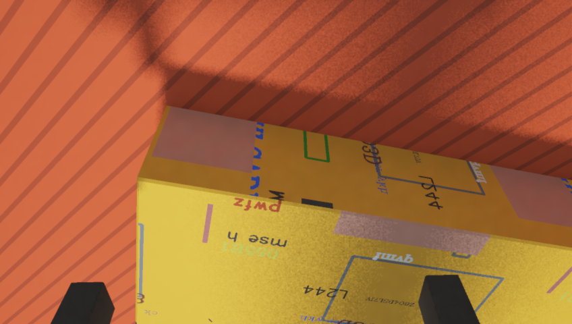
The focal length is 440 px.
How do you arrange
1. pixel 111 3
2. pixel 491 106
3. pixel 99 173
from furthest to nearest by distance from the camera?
pixel 99 173
pixel 491 106
pixel 111 3

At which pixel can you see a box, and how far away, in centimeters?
[338, 229], 15.0 centimeters

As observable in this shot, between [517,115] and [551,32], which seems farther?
[517,115]

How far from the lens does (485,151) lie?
183mm

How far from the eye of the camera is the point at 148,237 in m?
0.153

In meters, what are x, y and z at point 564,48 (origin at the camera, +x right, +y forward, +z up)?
(0.097, 0.155, 0.039)

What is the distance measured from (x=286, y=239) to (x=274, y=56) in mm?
64

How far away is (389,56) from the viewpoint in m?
0.157

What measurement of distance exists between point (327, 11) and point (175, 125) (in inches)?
2.62

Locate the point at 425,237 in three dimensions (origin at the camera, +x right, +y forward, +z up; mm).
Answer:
(48, 152, -26)

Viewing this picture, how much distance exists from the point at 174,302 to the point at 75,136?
7.8cm

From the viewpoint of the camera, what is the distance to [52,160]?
188mm

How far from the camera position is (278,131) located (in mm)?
172

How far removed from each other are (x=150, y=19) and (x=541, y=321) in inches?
7.56

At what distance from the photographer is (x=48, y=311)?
0.258m

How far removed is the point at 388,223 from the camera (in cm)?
14.7

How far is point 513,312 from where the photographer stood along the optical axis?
17.9 cm

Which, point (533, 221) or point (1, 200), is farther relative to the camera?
point (1, 200)
